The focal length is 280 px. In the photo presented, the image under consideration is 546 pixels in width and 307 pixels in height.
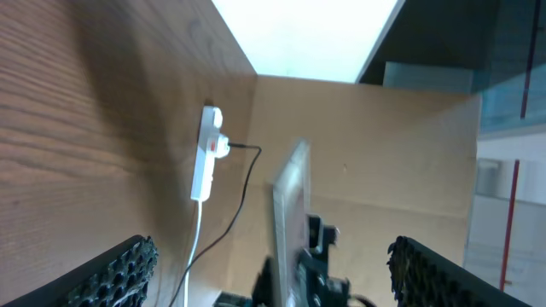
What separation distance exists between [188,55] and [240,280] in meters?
0.790

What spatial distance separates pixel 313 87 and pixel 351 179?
0.354 meters

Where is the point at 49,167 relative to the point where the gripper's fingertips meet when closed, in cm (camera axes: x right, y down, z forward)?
(-21.6, -2.1, 16.8)

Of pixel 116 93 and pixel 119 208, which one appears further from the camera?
pixel 119 208

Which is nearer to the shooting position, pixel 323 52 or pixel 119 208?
pixel 119 208

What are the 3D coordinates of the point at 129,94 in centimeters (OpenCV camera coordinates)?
(-19.1, -7.8, 36.0)

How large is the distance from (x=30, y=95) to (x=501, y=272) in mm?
3399

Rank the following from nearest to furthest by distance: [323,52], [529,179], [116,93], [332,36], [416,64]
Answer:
[116,93]
[332,36]
[323,52]
[416,64]
[529,179]

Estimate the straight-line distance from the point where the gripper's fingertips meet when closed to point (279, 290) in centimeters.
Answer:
16.6

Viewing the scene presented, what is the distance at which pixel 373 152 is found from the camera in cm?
94.5

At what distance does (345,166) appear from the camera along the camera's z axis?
0.959m

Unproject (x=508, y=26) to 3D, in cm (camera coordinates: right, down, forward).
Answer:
(208.2, -113.3, 244.6)

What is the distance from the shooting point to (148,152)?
0.423 m

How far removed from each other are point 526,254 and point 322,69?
286.7 centimetres

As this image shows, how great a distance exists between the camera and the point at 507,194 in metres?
2.526

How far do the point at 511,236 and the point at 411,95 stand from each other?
246.9cm

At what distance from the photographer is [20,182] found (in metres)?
0.238

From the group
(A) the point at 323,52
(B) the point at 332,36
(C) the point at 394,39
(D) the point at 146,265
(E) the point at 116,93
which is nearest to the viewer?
(D) the point at 146,265

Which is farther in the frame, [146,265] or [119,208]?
[119,208]

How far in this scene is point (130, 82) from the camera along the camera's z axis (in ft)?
1.184

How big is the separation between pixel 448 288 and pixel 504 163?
333.1cm

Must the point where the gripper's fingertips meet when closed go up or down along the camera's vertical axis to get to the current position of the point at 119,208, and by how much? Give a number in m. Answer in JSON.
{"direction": "down", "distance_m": 0.040}

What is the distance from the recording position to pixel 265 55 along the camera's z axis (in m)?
0.841

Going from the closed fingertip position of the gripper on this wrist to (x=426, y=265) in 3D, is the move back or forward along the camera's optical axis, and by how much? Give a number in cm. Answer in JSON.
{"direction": "back", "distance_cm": 1.8}

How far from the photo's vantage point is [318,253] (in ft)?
1.083

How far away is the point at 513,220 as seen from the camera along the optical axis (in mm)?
2486

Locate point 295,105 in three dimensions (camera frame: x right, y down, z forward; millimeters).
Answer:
(74, -176, 1008)
